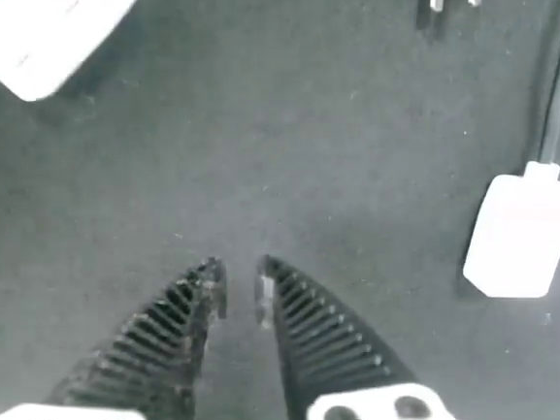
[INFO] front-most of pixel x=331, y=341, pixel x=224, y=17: Pixel x=331, y=341.
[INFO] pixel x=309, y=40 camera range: 15.8 centimeters.
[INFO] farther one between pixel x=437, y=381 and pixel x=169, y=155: Pixel x=437, y=381.
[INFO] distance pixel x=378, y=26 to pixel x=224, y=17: 5.5 centimeters.
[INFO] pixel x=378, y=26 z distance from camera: 16.0 centimeters.
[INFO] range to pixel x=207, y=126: 16.4 centimeters.
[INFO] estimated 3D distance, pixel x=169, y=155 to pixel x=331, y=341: 9.9 centimeters.
